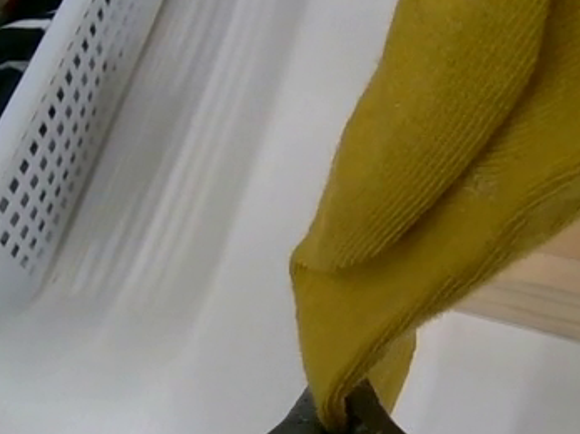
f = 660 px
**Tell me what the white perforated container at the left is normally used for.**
A basket like that is normally used for holding or carrying things such as laundry.

**Point x=503, y=349: less than 20 centimeters from camera? Return a boolean.**
false

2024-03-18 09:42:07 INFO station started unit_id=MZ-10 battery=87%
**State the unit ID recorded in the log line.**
The unit ID is MZ-10.

**Camera-to-point near x=540, y=119 range in centimetres?**
8.4 centimeters from the camera.

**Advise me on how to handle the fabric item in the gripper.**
Grip it firmly without snagging the knit.

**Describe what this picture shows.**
A dark gripper holds a piece of mustard-yellow ribbed fabric above a white surface, with part of a white perforated basket at the upper left and a patch of wood-like surface at the right.

